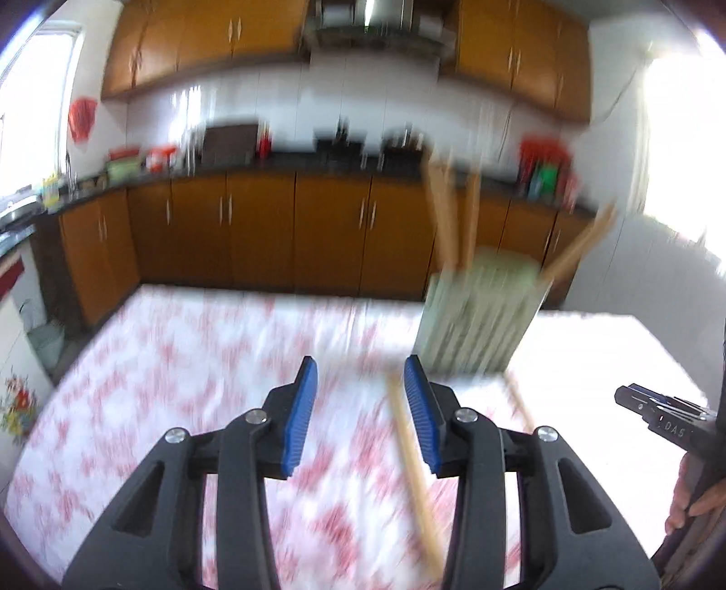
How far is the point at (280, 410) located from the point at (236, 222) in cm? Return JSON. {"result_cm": 146}
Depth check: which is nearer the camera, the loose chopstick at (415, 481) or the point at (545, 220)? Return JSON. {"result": "loose chopstick at (415, 481)"}
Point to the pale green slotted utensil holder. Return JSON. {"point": [477, 313]}
